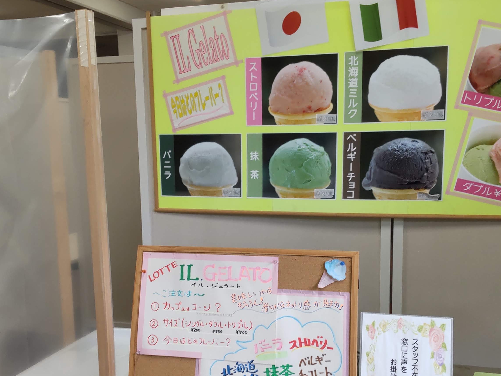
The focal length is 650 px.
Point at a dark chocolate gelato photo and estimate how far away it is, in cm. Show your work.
Position in the image: (398, 165)
Endpoints: (345, 177), (442, 159)
Apparent span = √((442 − 345)² + (177 − 159)²) = 99 px
Real span ≈ 30.4 cm
Depth = focal length × real span ÷ apparent span = 650 × 30.4 ÷ 99 = 199.6 cm
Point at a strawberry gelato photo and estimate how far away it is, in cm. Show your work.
Position in the image: (298, 88)
Endpoints: (262, 116), (337, 67)
Apparent span = √((337 − 262)² + (116 − 67)²) = 90 px
Real span ≈ 28.3 cm
Depth = focal length × real span ÷ apparent span = 650 × 28.3 ÷ 90 = 204.4 cm
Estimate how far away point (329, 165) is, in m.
2.07
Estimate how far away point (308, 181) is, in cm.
210.1
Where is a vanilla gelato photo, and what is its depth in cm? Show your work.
Position in the image: (404, 84)
Endpoints: (361, 96), (447, 71)
Apparent span = √((447 − 361)² + (96 − 71)²) = 90 px
Real span ≈ 27.2 cm
Depth = focal length × real span ÷ apparent span = 650 × 27.2 ÷ 90 = 196.4 cm
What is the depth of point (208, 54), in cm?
211.2
